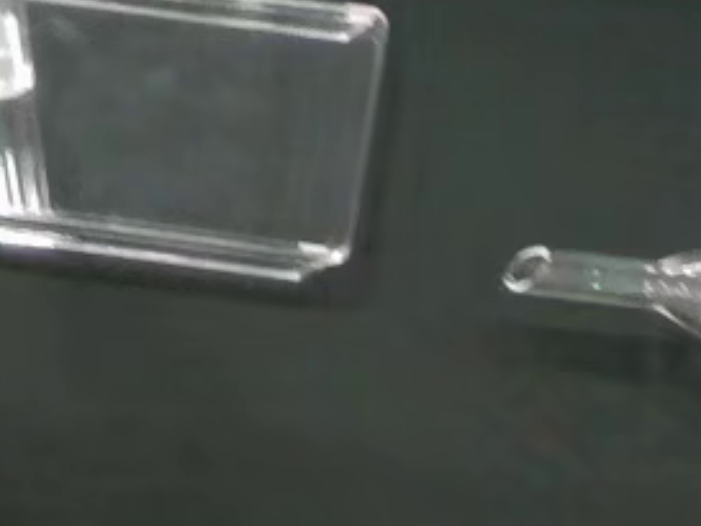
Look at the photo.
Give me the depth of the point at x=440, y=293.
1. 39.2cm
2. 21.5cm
1. 39.2cm
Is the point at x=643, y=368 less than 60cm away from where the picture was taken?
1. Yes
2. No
1. Yes
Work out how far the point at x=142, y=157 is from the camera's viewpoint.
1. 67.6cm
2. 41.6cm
2. 41.6cm
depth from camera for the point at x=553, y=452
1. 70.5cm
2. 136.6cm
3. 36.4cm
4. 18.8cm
3. 36.4cm
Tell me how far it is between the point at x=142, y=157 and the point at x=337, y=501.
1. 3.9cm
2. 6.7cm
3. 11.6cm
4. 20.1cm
3. 11.6cm
